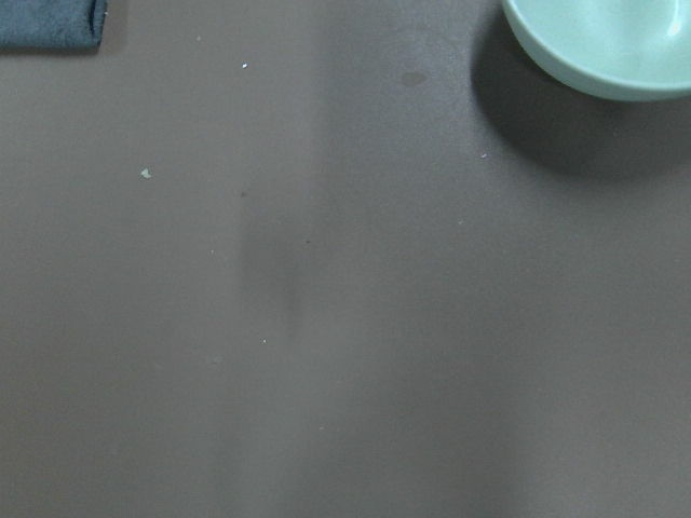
The camera sees the point at (194, 327) at a depth of twenty-eight centimetres.
The range from the camera to the point at (111, 209) is twenty-nine centimetres.
The image puts the point at (215, 80) at a depth of twenty-nine centimetres.
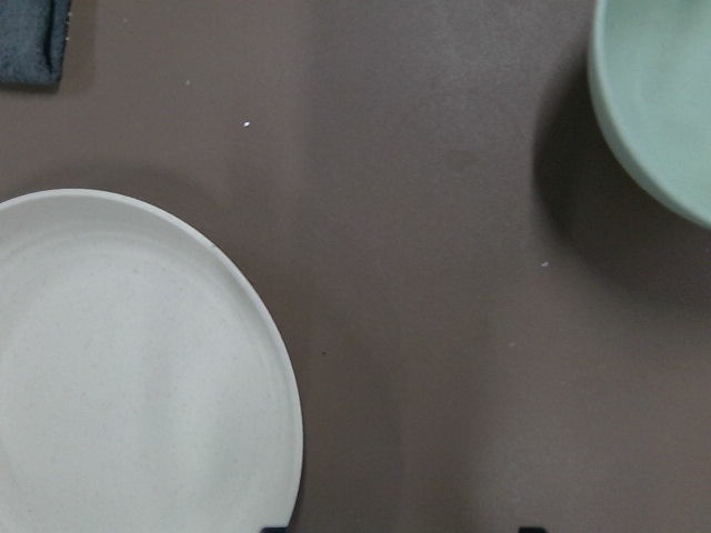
The camera sees the point at (494, 472) at a depth of twenty-two centimetres.
The range from the camera to the point at (16, 83) is twenty-four centimetres.
The image puts the point at (13, 428) at a depth of twenty-four centimetres.
